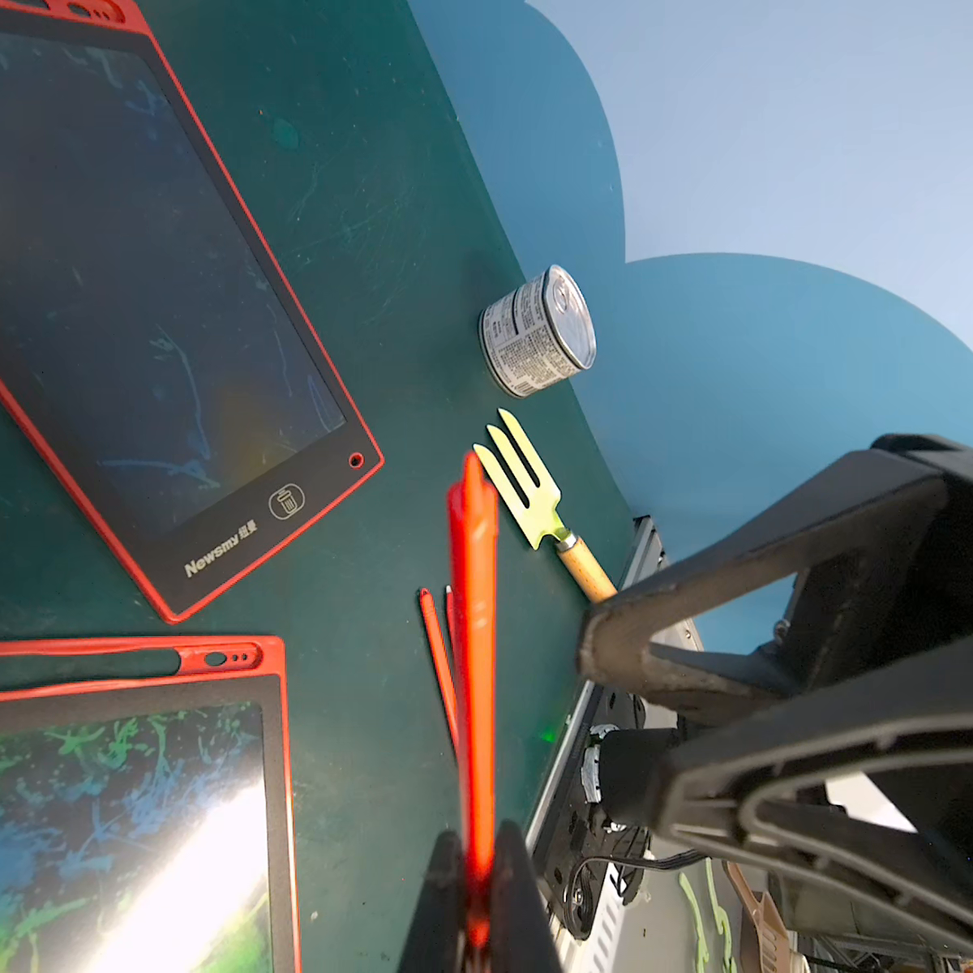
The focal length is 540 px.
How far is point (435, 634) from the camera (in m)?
0.304
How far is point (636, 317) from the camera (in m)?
0.521
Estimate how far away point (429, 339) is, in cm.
36.0
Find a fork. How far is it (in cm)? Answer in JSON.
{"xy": [527, 484], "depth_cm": 40.9}
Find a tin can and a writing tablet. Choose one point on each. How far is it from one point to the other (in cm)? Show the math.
Tin can: at (540, 332), depth ≈ 38.2 cm
Writing tablet: at (23, 825), depth ≈ 15.7 cm
Gap in the image plane ≈ 27.2 cm
Depth gap = 38.2 - 15.7 = 22.5 cm
Straight-line distance = √(gap in the image plane² + depth gap²) = √(27.2² + 22.5²) = 35.3 cm
